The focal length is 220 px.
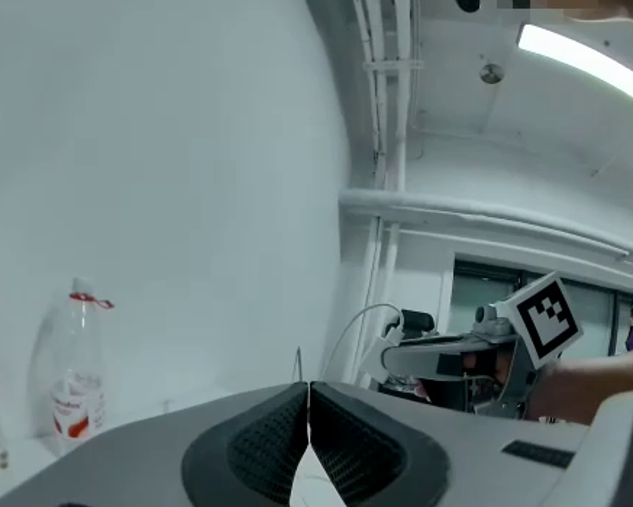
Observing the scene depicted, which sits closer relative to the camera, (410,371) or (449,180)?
(410,371)

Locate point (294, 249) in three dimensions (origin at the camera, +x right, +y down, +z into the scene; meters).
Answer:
(-0.116, -0.020, 1.168)

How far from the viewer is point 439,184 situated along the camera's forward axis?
201.8 centimetres

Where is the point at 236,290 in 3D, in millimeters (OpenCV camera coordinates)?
(-283, 129, 738)

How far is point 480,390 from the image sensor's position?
161 mm

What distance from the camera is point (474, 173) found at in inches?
77.41

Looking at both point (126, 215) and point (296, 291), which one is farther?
point (296, 291)

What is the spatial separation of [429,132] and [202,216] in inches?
100.54

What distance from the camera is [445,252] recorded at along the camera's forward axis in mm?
2045

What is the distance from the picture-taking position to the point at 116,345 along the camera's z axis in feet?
1.091

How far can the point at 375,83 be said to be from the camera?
1.451 meters

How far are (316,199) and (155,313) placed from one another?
114.6 cm

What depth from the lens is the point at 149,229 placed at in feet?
1.356

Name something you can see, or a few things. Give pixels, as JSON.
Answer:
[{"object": "ceiling lamp", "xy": [585, 61]}]

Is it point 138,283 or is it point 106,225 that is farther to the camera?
point 138,283

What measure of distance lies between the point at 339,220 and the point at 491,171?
5.689 ft

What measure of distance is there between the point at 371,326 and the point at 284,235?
130.1cm

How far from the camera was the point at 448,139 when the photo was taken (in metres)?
2.105
